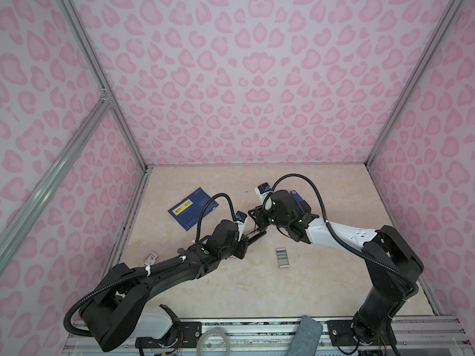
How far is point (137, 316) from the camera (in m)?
0.442
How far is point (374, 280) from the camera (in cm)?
50.4
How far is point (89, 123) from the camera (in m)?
0.813
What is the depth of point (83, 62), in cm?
82.2
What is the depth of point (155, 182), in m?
1.174
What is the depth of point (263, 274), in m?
0.875
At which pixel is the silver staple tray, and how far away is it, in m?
(282, 255), 0.915 m
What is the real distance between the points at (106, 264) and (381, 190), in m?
1.296
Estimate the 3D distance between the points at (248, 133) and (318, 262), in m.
0.637
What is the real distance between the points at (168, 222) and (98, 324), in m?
0.600
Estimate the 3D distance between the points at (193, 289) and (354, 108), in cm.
98.3
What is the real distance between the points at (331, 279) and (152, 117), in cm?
98.6
